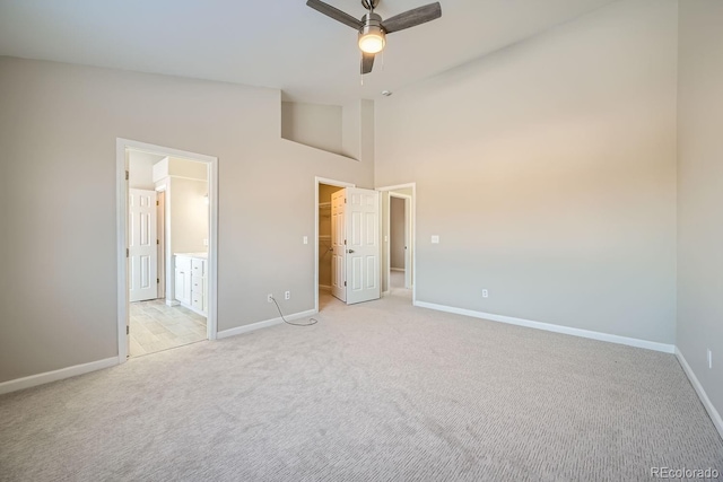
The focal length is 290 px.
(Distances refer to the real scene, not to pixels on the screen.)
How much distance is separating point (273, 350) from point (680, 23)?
16.8 ft

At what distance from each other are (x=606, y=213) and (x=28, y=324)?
18.3 feet

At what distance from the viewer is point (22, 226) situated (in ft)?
7.50

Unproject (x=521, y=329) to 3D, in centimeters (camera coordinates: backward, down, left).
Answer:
(-371, 113, -205)

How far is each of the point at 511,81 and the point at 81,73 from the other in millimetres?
4688

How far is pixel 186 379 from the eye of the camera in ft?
8.04

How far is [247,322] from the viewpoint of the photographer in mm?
3637

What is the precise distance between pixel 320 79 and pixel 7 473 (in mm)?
4324

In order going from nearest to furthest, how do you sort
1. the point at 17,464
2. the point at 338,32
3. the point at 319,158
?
the point at 17,464, the point at 338,32, the point at 319,158

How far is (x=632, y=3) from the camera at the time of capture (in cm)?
304

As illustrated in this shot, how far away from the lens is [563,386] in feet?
7.62

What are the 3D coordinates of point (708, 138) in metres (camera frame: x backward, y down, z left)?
(-2.09, -0.74, -2.51)

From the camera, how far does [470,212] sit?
4.30 m

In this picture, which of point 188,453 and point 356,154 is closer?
point 188,453

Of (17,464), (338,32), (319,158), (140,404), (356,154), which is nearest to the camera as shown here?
(17,464)

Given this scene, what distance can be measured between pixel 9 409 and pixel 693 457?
4299mm

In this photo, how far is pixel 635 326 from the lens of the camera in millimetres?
3111

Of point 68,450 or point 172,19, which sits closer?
point 68,450

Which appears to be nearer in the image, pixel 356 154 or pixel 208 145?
pixel 208 145

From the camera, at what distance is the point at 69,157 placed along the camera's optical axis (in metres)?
2.46

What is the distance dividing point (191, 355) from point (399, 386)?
2.13m

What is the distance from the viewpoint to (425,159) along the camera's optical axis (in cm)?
479

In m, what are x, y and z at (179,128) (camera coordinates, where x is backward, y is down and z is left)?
(-3.06, -1.20, 1.93)
